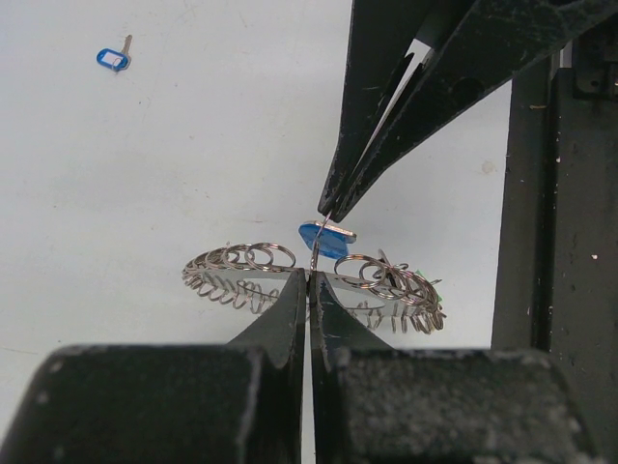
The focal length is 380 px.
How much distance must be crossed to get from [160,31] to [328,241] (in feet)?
1.460

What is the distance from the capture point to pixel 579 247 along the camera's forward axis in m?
0.313

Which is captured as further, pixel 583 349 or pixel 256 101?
pixel 256 101

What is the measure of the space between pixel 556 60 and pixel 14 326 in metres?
0.616

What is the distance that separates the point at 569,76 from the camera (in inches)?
14.08

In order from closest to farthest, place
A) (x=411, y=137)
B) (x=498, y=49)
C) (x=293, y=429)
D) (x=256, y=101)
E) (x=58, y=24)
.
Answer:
1. (x=293, y=429)
2. (x=498, y=49)
3. (x=411, y=137)
4. (x=256, y=101)
5. (x=58, y=24)

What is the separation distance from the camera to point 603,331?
292mm

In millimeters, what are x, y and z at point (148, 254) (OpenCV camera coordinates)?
(-168, 20, 386)

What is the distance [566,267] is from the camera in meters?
0.311

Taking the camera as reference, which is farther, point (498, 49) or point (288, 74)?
point (288, 74)

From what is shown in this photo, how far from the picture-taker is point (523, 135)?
14.16 inches

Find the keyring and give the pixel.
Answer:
[242,260]

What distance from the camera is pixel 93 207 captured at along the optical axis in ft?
1.360

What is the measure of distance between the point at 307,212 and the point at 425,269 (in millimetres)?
122

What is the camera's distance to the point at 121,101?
0.451 meters

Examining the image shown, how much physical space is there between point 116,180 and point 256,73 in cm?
19.8

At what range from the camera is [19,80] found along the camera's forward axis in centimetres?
49.0

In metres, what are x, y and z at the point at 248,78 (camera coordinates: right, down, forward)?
(-0.072, -0.177, 0.427)
